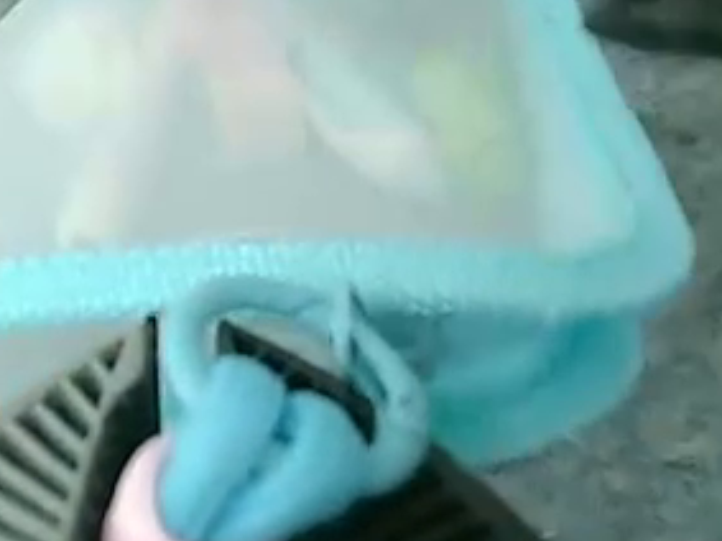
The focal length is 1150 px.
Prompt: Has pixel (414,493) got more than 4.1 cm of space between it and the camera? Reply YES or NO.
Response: YES

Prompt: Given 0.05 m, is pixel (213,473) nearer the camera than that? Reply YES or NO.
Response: NO

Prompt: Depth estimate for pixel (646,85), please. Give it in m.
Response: 0.270 m

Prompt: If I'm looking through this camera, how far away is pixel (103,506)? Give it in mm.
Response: 99 mm

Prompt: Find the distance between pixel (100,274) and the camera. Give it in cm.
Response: 15.1 cm

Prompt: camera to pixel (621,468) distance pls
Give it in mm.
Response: 224 mm

